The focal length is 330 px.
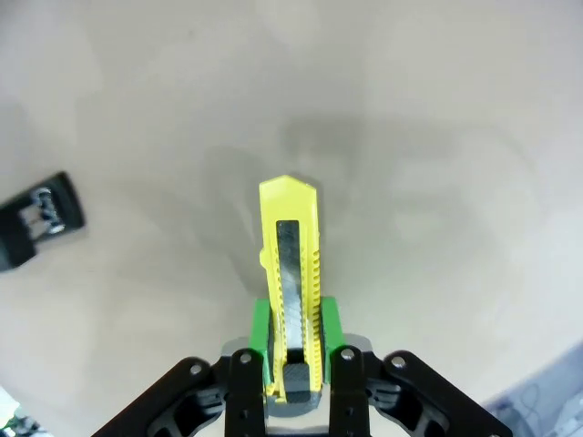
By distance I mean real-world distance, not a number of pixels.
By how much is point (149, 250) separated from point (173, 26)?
11.0cm

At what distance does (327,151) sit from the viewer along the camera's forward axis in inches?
5.61

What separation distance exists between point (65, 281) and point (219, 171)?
124mm

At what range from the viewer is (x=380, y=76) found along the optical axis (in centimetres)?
12.9

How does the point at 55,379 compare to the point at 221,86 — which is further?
the point at 55,379

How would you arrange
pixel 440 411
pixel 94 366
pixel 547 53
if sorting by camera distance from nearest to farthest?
pixel 440 411 → pixel 547 53 → pixel 94 366

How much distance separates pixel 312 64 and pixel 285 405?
155mm

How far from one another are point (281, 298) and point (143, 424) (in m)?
0.072

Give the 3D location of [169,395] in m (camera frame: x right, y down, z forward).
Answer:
(-0.036, 0.049, 0.083)

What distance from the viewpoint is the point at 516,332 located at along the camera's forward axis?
0.193 m

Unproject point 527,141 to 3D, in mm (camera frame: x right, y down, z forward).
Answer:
(124, -45, 139)

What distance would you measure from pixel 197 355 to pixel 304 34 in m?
0.185

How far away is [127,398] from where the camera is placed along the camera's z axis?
0.681 ft

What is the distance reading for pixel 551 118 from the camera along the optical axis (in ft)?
0.437

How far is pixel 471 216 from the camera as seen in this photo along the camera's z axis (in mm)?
156

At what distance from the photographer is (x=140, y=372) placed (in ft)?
0.641

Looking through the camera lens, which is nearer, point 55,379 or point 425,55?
point 425,55

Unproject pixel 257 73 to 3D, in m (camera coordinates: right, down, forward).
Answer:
(-0.015, -0.064, 0.128)

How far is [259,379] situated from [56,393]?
0.840 ft

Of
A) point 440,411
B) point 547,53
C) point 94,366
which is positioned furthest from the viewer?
point 94,366

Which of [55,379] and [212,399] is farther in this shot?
[55,379]

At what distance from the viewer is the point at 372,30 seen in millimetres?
121

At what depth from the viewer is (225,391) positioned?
94 millimetres
